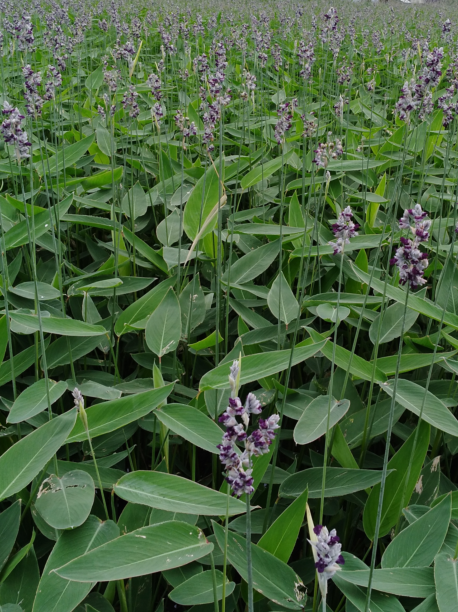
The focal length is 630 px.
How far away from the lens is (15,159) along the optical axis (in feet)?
7.55

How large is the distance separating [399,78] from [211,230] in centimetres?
236

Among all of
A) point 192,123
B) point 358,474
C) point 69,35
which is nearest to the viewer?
point 358,474

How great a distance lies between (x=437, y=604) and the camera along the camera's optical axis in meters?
0.96

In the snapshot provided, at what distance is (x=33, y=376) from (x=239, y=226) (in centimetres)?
74

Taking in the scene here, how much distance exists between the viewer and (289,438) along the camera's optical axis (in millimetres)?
1466

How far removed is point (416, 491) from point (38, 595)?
0.69 m

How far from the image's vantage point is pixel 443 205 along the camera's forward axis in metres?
2.29

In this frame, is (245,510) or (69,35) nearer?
(245,510)

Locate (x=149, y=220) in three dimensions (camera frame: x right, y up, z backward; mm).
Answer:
(-278, 302, -2244)

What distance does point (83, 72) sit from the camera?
3854mm

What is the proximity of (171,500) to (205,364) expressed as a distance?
24.0 inches

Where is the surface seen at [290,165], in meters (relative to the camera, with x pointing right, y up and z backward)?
(0.25, 0.57, -2.53)

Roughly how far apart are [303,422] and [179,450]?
1.28 ft

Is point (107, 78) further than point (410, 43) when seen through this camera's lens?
No

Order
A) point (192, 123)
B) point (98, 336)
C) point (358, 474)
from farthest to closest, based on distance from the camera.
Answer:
1. point (192, 123)
2. point (98, 336)
3. point (358, 474)

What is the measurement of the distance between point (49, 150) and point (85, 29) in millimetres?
2872

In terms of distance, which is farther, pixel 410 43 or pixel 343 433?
pixel 410 43

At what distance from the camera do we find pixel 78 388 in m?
1.14

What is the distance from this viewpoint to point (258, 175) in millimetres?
2104

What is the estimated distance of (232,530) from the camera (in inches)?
43.8

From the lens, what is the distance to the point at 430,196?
89.5 inches

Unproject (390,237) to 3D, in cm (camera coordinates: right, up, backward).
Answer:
(46, 20, -178)
